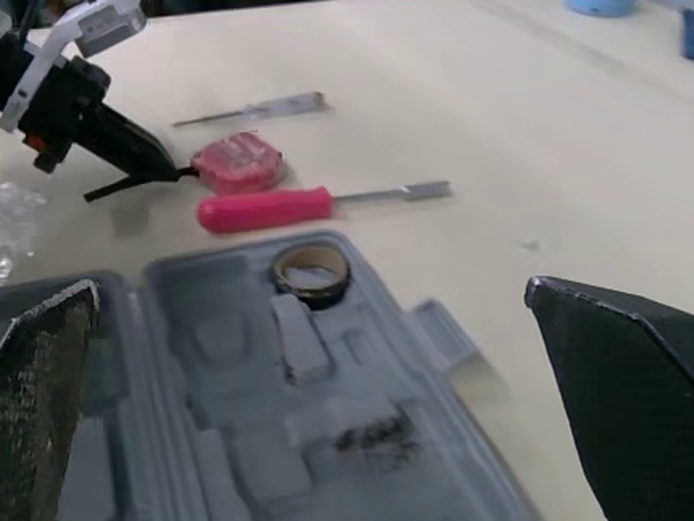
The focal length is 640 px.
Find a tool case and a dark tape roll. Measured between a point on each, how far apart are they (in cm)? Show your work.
Tool case: pixel (228, 478), depth ≈ 24.6 cm
Dark tape roll: pixel (304, 257), depth ≈ 35.9 cm
Difference in the image plane ≈ 9.4 cm
Depth difference = 35.9 − 24.6 = 11.3 cm
Distance = √(difference in the image plane² + depth difference²) = √(9.4² + 11.3²) = 14.7 cm
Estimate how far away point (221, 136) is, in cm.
50.0
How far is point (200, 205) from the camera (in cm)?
40.2
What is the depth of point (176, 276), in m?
0.347
